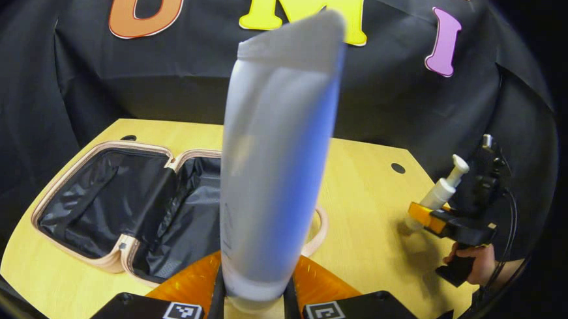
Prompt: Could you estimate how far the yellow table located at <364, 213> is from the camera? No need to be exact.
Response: The yellow table located at <364, 213> is at a depth of 0.40 m.

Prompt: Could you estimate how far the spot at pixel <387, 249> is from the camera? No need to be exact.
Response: The spot at pixel <387, 249> is at a depth of 0.33 m.

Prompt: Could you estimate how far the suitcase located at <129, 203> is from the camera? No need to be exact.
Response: The suitcase located at <129, 203> is at a depth of 0.26 m.

